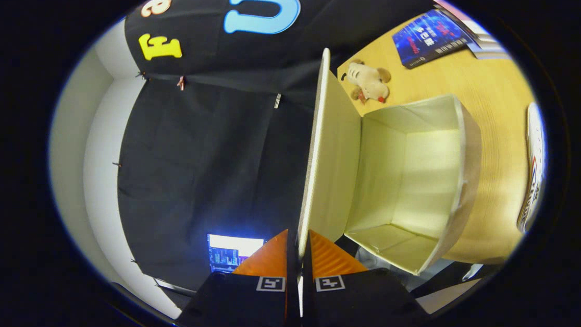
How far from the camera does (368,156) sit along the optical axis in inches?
12.26

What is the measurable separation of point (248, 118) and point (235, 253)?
96.5cm

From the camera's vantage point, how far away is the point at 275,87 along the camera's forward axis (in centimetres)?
105.9

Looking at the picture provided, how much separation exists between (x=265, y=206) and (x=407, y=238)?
88.6cm

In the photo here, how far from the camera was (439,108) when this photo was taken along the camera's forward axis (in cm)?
18.7

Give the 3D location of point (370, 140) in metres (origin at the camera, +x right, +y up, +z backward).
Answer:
(0.158, 0.052, -0.310)

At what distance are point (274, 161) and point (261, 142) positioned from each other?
16.1 cm

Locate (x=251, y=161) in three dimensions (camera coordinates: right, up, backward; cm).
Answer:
(-24.1, 1.1, -105.0)

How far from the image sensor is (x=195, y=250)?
2.853ft

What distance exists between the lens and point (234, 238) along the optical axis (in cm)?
84.3

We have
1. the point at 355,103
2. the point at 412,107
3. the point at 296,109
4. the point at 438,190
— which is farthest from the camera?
the point at 296,109

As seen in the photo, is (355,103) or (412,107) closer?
(412,107)

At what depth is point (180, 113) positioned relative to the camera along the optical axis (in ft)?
2.959

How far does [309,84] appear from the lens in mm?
1001

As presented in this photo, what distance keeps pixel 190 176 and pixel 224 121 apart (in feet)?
1.452

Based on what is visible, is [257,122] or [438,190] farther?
[257,122]

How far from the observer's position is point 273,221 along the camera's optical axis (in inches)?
41.42

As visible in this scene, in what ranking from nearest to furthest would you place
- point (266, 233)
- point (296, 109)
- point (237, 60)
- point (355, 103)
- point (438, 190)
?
1. point (438, 190)
2. point (355, 103)
3. point (237, 60)
4. point (266, 233)
5. point (296, 109)

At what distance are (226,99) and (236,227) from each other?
95.5 cm

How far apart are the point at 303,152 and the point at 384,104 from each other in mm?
719

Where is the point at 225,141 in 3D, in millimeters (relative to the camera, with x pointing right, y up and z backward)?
(-406, 158, -1002)

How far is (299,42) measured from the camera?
63.0 cm

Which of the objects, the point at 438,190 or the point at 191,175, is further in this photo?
the point at 191,175
